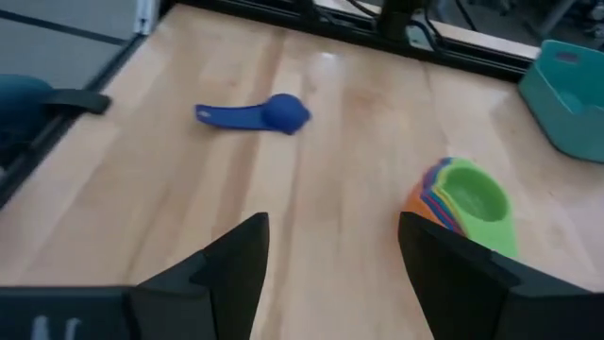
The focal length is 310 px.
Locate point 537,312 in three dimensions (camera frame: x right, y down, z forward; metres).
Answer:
(0.039, 0.023, 0.050)

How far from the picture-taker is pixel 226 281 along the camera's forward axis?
0.06 m

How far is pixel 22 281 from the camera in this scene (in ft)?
0.68

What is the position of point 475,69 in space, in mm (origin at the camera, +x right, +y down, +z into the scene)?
(294, -176, 518)

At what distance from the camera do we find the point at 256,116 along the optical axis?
348mm

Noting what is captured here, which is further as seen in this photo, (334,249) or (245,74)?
(245,74)

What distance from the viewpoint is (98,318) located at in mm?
36

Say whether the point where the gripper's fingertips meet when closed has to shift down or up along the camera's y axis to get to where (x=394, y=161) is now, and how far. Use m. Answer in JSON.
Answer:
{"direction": "up", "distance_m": 0.032}

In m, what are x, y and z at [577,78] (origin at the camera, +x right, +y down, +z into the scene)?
(0.458, -0.156, 0.505)

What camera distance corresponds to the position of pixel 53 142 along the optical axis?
280 millimetres

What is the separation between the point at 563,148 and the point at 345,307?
15.78 inches

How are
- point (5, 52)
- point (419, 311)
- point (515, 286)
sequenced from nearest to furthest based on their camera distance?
1. point (515, 286)
2. point (419, 311)
3. point (5, 52)

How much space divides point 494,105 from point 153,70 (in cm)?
49.3

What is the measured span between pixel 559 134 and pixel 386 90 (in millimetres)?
243

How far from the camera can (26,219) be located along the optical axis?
0.23 metres

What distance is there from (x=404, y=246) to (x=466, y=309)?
3.3 cm

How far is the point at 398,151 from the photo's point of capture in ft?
1.20

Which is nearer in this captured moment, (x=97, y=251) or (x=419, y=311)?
(x=97, y=251)

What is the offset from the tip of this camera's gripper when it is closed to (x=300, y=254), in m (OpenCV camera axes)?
(-0.013, 0.051, 0.150)

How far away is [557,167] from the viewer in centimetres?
40.6

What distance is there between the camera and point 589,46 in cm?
293.6

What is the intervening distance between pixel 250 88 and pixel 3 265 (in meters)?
0.28

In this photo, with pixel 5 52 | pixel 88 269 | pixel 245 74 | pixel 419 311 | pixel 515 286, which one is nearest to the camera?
pixel 515 286

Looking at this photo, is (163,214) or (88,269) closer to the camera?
(88,269)

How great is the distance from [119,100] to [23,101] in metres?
0.08

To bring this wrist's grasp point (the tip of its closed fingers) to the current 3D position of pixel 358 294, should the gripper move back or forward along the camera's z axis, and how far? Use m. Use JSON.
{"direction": "forward", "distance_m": 0.139}

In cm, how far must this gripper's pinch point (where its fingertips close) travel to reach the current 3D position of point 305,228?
17.0
